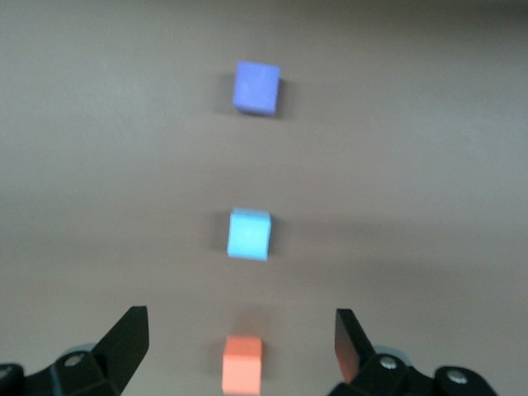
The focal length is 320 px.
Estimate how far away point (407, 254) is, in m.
0.551
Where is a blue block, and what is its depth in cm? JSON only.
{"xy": [256, 94], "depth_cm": 45.3}
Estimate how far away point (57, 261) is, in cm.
54.7
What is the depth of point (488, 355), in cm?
58.0
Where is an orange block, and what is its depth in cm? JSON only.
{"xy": [242, 352], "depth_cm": 53.2}
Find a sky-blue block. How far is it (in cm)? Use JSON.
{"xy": [250, 226], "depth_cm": 48.4}
